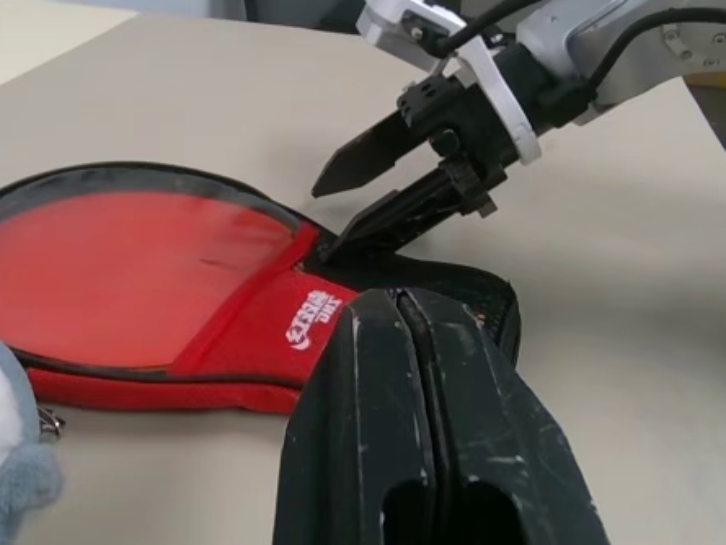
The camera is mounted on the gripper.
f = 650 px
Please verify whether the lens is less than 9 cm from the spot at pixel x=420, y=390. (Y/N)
Y.
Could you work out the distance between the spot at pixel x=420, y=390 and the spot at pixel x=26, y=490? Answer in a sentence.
A straight line from the spot at pixel x=420, y=390 to the spot at pixel x=26, y=490 would be 173 mm long.
